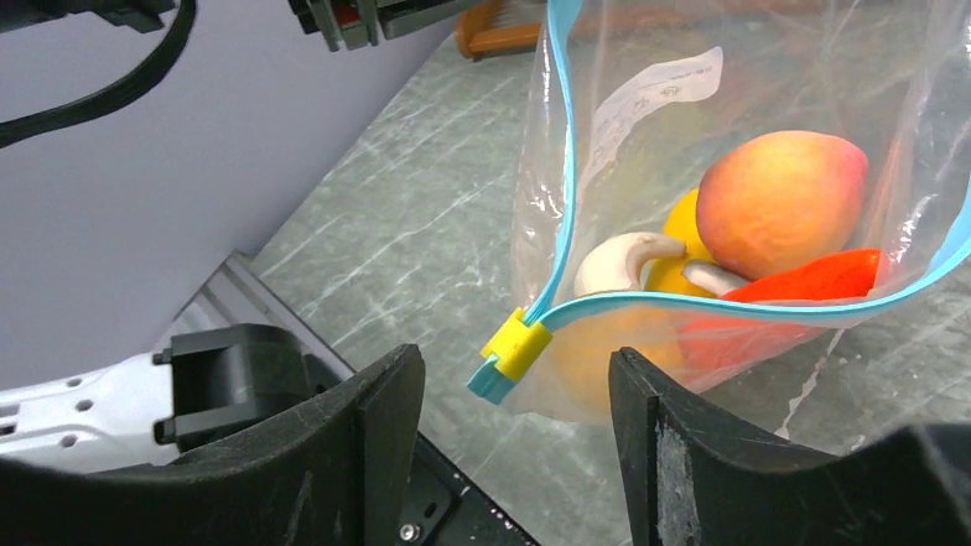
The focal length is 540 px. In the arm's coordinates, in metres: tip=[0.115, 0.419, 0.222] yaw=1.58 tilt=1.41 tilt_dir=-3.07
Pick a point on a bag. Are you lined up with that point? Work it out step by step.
Bag: at (847, 112)
Spot straight below the gripper: (658, 492)
Offset right in the image ≈ 0.166 m
Offset up in the image ≈ 0.249 m
Image right, in the arm's axes = (cos(yaw), sin(yaw)) = (cos(1.58), sin(1.58)) = (-0.009, 1.000)
Image up, in the arm's axes = (-sin(yaw), cos(yaw)) = (-1.000, -0.009)
Move = offset right × image right + offset up × image up = 0.166 × (-0.009, 1.000) + 0.249 × (-1.000, -0.009) = (-0.250, 0.164) m
Goal = tip + move = (0.115, 0.419) + (-0.250, 0.164) = (-0.135, 0.583) m
Distance to move = √((-0.250)² + 0.164²) = 0.299 m
Lined up (within 0.02 m)? 0.299 ≥ 0.02, so no
